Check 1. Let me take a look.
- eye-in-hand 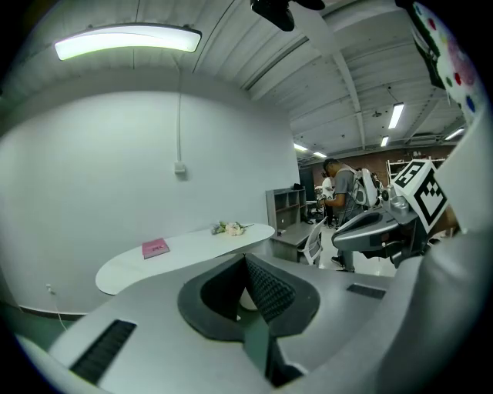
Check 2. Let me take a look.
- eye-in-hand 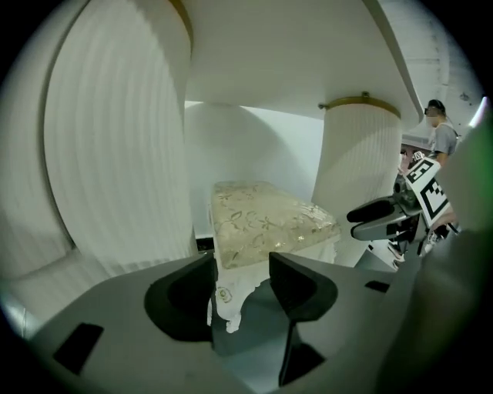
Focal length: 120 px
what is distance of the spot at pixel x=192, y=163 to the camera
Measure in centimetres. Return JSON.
{"answer_cm": 46.8}

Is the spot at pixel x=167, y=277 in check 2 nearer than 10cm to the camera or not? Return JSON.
{"answer": true}

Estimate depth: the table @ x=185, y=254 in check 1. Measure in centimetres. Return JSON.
{"answer_cm": 57.6}

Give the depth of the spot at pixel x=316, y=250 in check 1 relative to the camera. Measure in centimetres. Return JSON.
{"answer_cm": 141.5}

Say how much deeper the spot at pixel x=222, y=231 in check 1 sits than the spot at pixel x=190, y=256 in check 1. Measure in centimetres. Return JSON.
{"answer_cm": 36.6}

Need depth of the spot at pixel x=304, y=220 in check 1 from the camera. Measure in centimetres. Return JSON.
{"answer_cm": 200.1}

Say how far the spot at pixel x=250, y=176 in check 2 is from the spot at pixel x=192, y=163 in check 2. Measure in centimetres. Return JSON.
{"answer_cm": 28.2}

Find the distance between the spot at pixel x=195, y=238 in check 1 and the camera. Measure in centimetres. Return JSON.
{"answer_cm": 83.4}

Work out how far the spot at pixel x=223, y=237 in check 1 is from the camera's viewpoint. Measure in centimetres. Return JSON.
{"answer_cm": 82.0}

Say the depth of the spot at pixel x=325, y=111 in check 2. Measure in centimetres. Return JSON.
{"answer_cm": 33.5}

